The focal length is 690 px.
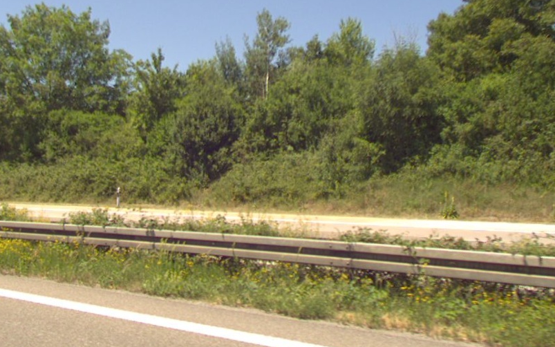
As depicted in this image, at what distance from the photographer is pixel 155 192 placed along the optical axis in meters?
39.0

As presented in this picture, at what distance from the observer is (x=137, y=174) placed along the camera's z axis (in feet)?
134

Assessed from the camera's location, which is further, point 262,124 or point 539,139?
point 262,124

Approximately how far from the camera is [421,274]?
7920mm

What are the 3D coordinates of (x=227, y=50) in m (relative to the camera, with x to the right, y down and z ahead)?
(-3.38, -7.93, 45.66)

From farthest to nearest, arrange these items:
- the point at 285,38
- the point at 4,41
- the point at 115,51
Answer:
the point at 115,51 → the point at 4,41 → the point at 285,38

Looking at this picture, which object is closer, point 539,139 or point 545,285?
point 545,285

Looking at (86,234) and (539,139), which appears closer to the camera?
(86,234)

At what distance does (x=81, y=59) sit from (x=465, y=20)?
105 feet

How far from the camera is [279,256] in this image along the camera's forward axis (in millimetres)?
8944

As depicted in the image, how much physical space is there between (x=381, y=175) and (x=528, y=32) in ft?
35.5

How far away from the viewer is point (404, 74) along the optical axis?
3341 cm

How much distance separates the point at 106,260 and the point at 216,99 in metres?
30.0

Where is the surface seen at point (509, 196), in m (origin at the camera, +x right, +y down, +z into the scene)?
(9.08, 0.88, 29.13)

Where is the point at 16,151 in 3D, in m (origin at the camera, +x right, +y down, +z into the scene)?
(-20.05, -1.69, 50.89)

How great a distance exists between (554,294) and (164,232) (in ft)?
16.5

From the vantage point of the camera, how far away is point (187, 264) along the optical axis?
31.3 ft

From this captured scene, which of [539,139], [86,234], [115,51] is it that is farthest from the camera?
[115,51]

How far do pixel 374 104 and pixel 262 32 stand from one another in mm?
13844

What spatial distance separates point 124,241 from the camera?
10436mm

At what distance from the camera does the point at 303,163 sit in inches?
1411

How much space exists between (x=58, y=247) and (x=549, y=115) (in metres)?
24.2

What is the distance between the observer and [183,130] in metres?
38.3
